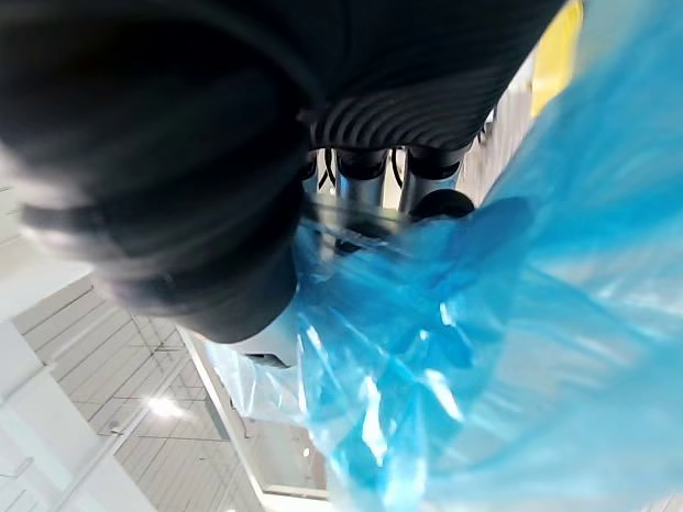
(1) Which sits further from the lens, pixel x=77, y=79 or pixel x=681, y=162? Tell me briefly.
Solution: Pixel x=681, y=162, I'd say.
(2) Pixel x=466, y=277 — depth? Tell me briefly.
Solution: It's roughly 11.7 centimeters from the lens.
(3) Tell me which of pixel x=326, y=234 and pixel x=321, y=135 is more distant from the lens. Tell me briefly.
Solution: I'd go with pixel x=326, y=234.
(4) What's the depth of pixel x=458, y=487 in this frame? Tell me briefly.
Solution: Pixel x=458, y=487 sits about 10.3 centimeters away.
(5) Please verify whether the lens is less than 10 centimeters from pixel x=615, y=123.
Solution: nope
